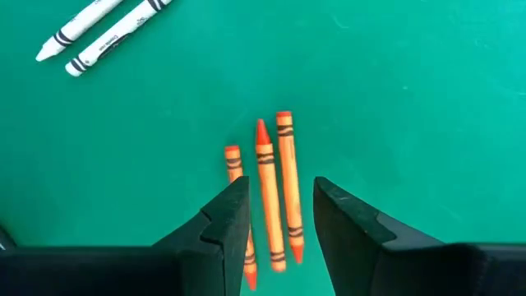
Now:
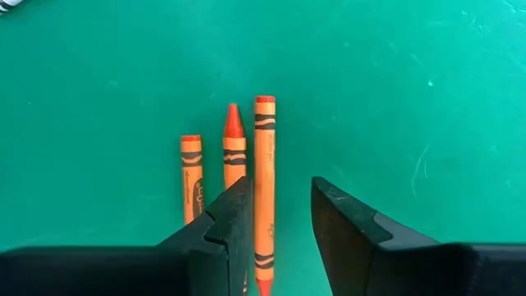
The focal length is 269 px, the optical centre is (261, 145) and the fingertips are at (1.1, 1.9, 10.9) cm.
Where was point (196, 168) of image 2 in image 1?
[237, 169]
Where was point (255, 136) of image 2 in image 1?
[279, 142]
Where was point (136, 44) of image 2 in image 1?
[182, 81]
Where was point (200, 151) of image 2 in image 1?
[239, 157]
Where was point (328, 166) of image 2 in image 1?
[340, 161]
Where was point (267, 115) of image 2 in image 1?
[286, 125]
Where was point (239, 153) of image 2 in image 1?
[269, 155]
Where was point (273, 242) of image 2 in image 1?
[300, 217]
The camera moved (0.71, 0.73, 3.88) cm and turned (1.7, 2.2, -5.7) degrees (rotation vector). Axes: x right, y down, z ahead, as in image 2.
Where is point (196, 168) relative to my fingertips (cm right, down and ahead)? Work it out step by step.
In image 1: (237, 169)
Lens distortion: small
Corrected for the turn = (237, 169) rotated by (-1.7, -2.2, 5.7) degrees = (224, 174)
Shift in x = 224 - 196 = 28 px
Pixels from centre = 224 - 261 = -37 px
Depth = (focal length * move right - pixels from centre * move ahead) / shift = (269 * 0.71 - (-37) * 3.88) / 28 = (190.99 - (-143.56)) / 28 = 334.55 / 28 = 11.9 cm
Right of the camera = (x - centre x) * depth / focal length = (196 - 261) * 11.9 / 269 = -2.9 cm
Down from the camera = (y - centre y) * depth / focal length = (168 - 145) * 11.9 / 269 = 1.0 cm
From the fingertips = (right, down, depth) - fingertips = (-2.9, 1.0, 11.9) - (1.1, 1.9, 10.9) = (-4.0, -0.9, 1.0) cm
Is that point where the fingertips would close? maybe
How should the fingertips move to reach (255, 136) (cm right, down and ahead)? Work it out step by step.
In image 1: (279, 142)
Lens distortion: small
Corrected for the turn = (279, 142) rotated by (-1.7, -2.2, 5.7) degrees = (268, 151)
Shift in y = 151 - 136 = 15 px
Pixels from centre = 151 - 145 = 6 px
Depth = (focal length * move down - pixels from centre * move ahead) / shift = (269 * 0.73 - 6 * 3.88) / 15 = (196.37 - 23.28) / 15 = 173.09 / 15 = 11.5 cm
Right of the camera = (x - centre x) * depth / focal length = (255 - 261) * 11.5 / 269 = -0.3 cm
Down from the camera = (y - centre y) * depth / focal length = (136 - 145) * 11.5 / 269 = -0.4 cm
From the fingertips = (right, down, depth) - fingertips = (-0.3, -0.4, 11.5) - (1.1, 1.9, 10.9) = (-1.4, -2.3, 0.6) cm
Is that point where the fingertips would close? no
